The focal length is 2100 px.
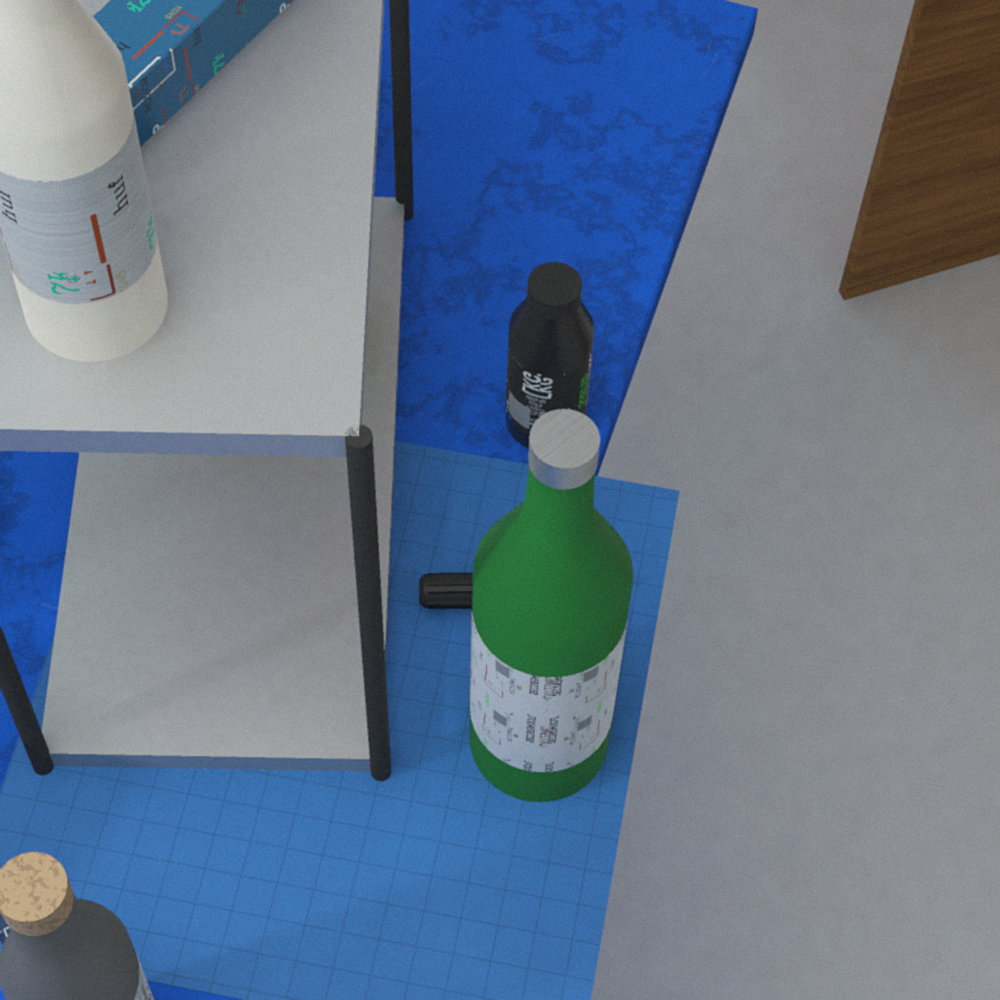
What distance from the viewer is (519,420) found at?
1.23m

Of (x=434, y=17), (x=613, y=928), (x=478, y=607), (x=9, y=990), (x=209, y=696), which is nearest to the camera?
(x=9, y=990)

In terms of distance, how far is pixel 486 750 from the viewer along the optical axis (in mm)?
1104

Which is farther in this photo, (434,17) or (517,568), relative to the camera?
(434,17)

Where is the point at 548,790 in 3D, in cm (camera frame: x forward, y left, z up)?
(111.6, -2.6, -15.5)

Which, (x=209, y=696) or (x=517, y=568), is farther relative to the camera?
(x=209, y=696)

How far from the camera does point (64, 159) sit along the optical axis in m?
0.76

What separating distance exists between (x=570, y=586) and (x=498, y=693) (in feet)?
0.35

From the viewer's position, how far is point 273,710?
1.14 m

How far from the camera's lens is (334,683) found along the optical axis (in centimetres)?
114.5

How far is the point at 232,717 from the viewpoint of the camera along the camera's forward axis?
1.13m

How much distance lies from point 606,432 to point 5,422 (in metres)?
0.48

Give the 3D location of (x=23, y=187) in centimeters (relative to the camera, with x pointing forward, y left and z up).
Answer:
(77.4, 17.6, 11.5)

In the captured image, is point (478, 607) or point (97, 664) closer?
point (478, 607)

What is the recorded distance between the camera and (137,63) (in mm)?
903

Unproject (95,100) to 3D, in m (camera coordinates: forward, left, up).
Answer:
(0.752, 0.145, 0.143)

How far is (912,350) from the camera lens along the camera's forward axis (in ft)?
7.43

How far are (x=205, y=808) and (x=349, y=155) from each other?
384 millimetres

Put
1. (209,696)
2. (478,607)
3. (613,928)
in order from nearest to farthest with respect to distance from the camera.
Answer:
(478,607)
(209,696)
(613,928)

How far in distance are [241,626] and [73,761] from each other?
11.6 cm

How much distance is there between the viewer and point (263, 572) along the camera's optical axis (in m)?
1.18

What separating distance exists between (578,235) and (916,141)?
2.830 ft

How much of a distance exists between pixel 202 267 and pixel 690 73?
602 mm
